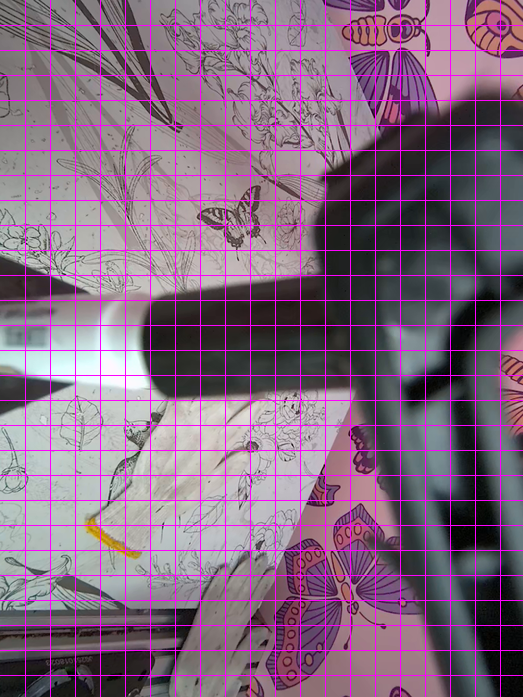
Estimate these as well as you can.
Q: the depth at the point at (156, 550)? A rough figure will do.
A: 15 inches
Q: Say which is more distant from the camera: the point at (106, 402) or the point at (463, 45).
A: the point at (463, 45)
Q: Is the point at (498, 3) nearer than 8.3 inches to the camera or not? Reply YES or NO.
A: NO
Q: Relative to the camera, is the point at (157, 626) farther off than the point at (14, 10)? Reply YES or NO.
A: YES
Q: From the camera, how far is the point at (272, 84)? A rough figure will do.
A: 15 inches
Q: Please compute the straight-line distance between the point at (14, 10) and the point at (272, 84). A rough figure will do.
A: 9 inches
